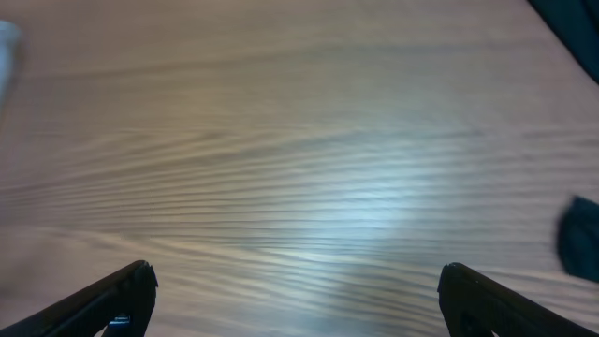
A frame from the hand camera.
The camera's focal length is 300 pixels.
Tell me the along-axis distance from the gripper's tips to the black fabric at pixel [578, 221].
=> Approx. 0.128 m
Horizontal alignment with the black fabric at pixel [578, 221] requires moving which way, left or right?
=> Right
